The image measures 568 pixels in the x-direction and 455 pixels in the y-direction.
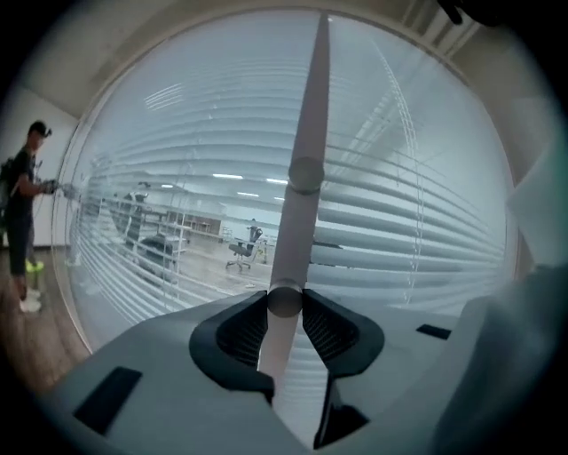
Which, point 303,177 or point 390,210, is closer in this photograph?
point 303,177

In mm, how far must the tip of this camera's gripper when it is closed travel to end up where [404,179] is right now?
191

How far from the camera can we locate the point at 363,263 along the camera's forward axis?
0.14 m

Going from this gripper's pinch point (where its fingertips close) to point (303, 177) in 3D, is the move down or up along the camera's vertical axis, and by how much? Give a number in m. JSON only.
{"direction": "up", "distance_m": 0.092}

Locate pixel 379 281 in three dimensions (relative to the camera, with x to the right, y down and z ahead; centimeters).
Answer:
(11.4, 6.6, 13.4)

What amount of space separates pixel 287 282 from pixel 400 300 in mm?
163

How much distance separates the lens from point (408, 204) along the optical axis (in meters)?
0.14

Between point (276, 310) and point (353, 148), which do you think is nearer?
point (276, 310)

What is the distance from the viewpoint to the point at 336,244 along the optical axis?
137 mm

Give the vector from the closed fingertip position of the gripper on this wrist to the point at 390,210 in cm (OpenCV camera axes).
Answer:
(12.1, -7.2, 2.7)

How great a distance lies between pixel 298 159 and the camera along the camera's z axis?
101 millimetres

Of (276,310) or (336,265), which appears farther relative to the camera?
(336,265)

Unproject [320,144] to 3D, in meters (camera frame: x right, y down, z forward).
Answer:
(0.032, -0.072, 0.106)

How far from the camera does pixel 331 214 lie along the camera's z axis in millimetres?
139

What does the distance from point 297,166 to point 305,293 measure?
99mm

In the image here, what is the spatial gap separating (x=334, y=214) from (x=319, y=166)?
57 millimetres

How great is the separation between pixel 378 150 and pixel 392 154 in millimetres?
23

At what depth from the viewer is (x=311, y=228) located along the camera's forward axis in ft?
0.35

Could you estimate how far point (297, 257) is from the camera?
0.11m

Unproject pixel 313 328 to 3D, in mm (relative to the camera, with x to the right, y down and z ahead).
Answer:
(21, 74, 82)

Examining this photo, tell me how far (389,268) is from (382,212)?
0.223 feet

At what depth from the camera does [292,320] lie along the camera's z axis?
103 mm

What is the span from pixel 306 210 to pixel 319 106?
111 millimetres

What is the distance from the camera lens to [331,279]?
0.14 metres
